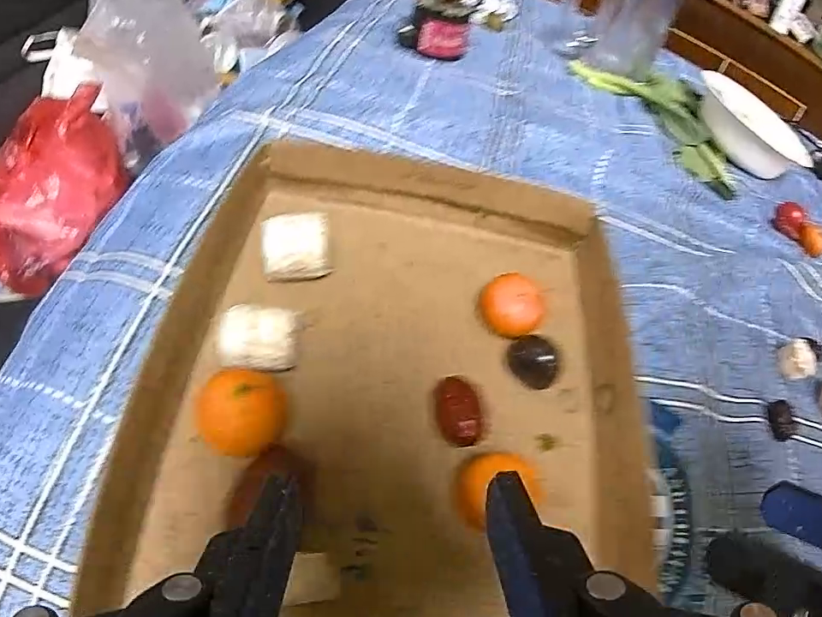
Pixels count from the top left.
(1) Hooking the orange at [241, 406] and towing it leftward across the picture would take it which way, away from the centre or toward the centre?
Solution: Away from the centre.
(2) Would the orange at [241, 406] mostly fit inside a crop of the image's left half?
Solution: Yes.
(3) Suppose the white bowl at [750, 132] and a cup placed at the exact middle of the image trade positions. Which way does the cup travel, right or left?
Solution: Right.
